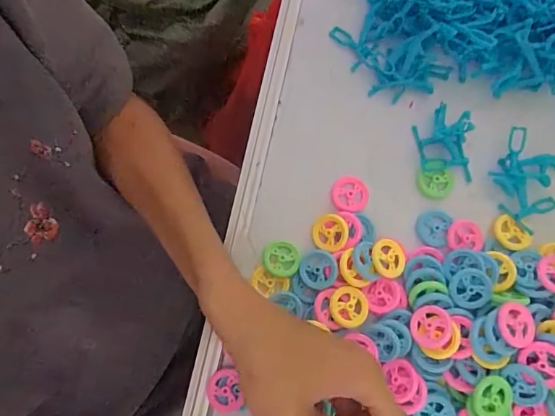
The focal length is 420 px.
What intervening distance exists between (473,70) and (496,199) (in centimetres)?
10.9

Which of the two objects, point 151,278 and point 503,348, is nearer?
point 503,348

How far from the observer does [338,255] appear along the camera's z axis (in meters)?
0.320

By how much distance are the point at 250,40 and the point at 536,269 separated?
0.508 meters

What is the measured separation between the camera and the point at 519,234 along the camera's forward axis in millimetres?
318

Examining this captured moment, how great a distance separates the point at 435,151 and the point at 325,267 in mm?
132

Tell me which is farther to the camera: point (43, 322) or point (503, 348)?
point (43, 322)

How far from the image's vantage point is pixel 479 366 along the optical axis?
287 mm

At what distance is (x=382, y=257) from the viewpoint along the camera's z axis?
315 mm

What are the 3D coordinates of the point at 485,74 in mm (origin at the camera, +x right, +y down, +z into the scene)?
(173, -111, 341)

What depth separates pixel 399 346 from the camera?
30.2cm

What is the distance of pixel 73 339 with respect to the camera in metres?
0.354

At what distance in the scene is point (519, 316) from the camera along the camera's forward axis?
28.5 centimetres

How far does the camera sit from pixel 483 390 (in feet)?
0.920

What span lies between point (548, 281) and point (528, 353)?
0.179 feet

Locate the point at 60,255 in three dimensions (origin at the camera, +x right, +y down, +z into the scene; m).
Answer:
(-0.169, 0.037, 0.332)

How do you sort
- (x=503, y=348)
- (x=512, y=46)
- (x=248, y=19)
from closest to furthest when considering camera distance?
(x=503, y=348), (x=512, y=46), (x=248, y=19)

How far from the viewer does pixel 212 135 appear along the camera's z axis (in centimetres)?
66.5

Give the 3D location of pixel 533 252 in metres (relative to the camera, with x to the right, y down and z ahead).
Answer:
(0.196, 0.034, 0.313)

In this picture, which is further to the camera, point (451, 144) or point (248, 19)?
point (248, 19)

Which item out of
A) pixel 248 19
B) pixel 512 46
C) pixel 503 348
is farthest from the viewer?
pixel 248 19

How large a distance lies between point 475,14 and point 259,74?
14.06 inches

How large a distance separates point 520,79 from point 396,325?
0.736 ft
